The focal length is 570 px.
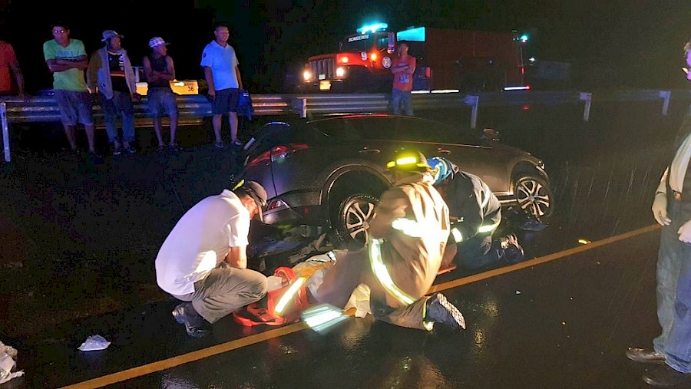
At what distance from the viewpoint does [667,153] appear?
12867 mm

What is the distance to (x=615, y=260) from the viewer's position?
609cm

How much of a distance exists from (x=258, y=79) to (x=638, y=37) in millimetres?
29034

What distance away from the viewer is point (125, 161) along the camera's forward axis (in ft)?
31.1

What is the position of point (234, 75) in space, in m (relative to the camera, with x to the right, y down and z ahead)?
(-1.90, -2.04, 9.75)

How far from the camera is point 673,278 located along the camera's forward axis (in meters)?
3.91

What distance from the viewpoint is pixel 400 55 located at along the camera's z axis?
1171 cm

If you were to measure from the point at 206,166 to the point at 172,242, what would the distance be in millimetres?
5483

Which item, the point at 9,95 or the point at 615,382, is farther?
the point at 9,95

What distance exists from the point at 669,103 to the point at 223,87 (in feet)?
54.0

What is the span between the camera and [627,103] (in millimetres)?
21328

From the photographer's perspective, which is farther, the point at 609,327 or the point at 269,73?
the point at 269,73

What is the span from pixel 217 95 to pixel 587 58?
110ft

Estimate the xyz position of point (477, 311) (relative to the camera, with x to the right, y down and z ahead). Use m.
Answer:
(1.13, 0.99, 4.85)

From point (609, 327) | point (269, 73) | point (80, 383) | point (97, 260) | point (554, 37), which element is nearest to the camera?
point (80, 383)

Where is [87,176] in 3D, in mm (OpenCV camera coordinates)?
(-3931, -280, 8672)

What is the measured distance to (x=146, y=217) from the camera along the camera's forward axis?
7.37 meters

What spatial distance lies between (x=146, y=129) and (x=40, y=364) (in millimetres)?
9267

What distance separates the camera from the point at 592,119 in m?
17.4

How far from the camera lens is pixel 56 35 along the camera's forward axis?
348 inches

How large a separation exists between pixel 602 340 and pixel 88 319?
13.4 feet

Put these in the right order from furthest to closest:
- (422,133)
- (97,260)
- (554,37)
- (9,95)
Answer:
(554,37), (9,95), (422,133), (97,260)

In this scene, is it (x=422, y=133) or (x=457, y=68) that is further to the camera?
(x=457, y=68)
